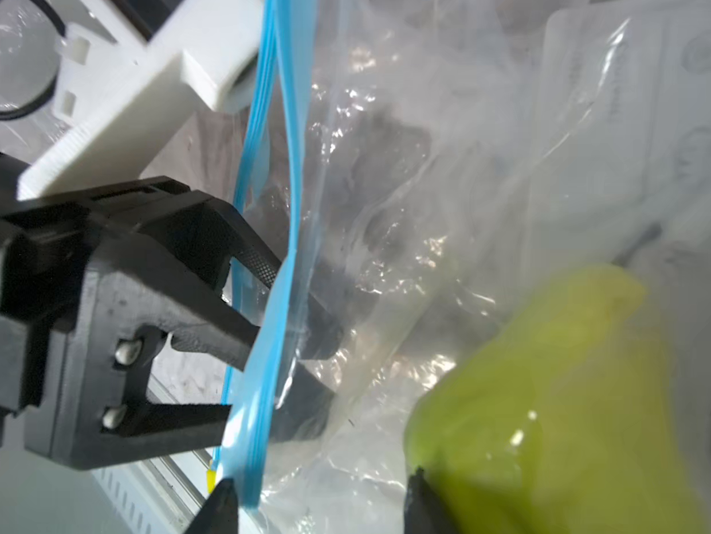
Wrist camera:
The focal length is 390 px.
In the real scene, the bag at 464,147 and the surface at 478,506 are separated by 4 in, point to point.
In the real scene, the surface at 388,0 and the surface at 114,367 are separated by 6 in, point to point.
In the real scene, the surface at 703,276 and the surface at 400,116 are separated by 4 in, point to point.
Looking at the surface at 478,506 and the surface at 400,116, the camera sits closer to the surface at 478,506.
